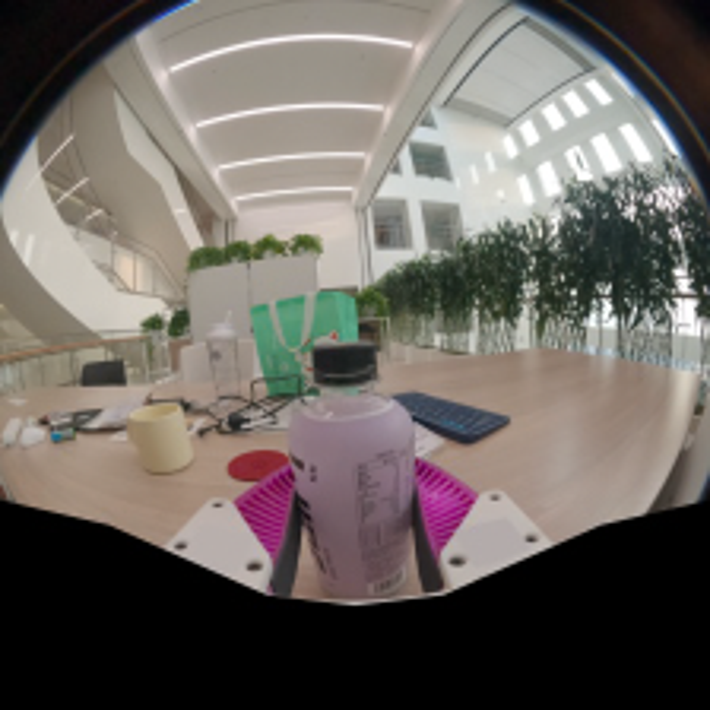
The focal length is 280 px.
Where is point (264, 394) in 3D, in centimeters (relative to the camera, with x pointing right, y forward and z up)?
(-26.2, 75.5, -11.8)

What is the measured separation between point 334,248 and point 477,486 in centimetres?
766.5

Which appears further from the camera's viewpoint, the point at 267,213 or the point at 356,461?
the point at 267,213

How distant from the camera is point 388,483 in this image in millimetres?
99

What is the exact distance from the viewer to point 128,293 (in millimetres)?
3858

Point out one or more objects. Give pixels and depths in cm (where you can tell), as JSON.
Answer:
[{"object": "dark tablet-like slab", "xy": [448, 416], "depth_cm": 45.2}, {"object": "cream cup", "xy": [163, 438], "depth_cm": 29.5}, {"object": "clear water bottle", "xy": [350, 467]}, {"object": "high white ceiling", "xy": [302, 112]}, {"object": "wide light wooden table", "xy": [587, 413], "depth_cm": 36.3}]

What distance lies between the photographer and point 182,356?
106.0 cm

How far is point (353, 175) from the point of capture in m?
6.169

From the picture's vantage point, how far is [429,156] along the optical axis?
18.000ft

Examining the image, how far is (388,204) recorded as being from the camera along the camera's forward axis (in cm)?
654.7

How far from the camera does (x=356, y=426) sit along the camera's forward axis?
9.7cm

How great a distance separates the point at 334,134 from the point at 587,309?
5.542 metres

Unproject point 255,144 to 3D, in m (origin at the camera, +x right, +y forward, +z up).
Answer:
(-2.201, 4.377, 4.534)

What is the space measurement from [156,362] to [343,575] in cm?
396.6

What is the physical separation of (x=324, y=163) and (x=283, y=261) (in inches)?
173.63

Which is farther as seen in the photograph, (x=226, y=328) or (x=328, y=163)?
(x=328, y=163)

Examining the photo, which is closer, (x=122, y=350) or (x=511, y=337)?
(x=511, y=337)

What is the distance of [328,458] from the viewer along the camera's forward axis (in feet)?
0.315
